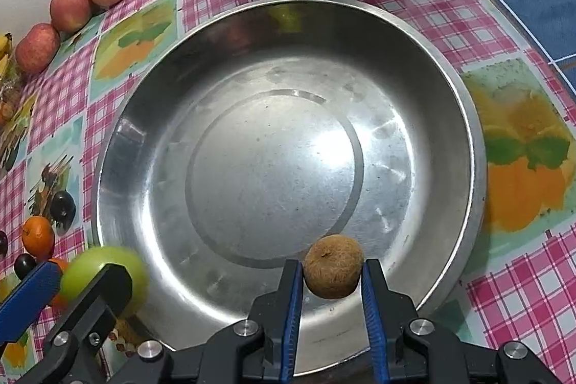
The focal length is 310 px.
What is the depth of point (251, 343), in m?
0.071
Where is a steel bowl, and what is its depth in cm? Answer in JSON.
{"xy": [294, 121], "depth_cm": 19.4}
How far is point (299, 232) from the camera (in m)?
0.173
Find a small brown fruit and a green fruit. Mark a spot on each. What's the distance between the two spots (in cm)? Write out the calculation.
Small brown fruit: pixel (333, 262), depth: about 11.7 cm
Green fruit: pixel (89, 262), depth: about 10.5 cm
Gap across the image: about 10.7 cm
Depth gap = 11.7 - 10.5 = 1.2 cm
Straight-line distance = sqrt(gap across the image^2 + depth gap^2) = sqrt(10.7^2 + 1.2^2) = 10.8 cm
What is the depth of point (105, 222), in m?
0.162
